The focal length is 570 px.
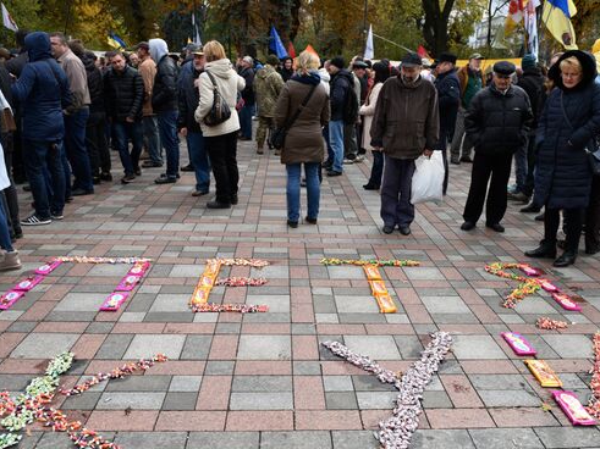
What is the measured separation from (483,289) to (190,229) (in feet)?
11.4

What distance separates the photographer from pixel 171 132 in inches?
371

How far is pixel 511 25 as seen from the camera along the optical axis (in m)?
20.5

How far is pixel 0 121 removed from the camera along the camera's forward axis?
5.65 m

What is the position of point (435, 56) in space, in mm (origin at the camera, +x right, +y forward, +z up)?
(7107, 29867, 8797)

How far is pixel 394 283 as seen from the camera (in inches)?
205

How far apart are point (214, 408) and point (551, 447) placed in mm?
1816

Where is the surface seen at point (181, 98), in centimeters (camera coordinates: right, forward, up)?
(-165, 804, 176)

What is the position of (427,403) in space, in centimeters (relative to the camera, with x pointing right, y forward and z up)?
(74, 333, -105)

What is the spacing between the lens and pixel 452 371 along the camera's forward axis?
3692 mm

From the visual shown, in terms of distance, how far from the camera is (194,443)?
9.66ft

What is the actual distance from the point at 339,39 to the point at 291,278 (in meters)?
37.3

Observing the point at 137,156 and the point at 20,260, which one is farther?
the point at 137,156

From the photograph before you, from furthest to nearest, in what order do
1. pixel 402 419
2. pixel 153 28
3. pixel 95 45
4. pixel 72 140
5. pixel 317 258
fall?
1. pixel 95 45
2. pixel 153 28
3. pixel 72 140
4. pixel 317 258
5. pixel 402 419

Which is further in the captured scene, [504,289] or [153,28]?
[153,28]

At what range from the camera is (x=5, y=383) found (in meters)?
3.47

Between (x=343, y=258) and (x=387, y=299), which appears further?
(x=343, y=258)

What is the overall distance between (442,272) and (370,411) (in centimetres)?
256

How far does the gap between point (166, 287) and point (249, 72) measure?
10138 millimetres

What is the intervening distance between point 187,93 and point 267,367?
5.22 meters

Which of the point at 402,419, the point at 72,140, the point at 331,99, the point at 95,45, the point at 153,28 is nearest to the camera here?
the point at 402,419

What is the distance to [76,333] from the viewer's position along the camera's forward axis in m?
4.14

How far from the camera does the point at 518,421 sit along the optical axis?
3.16 meters
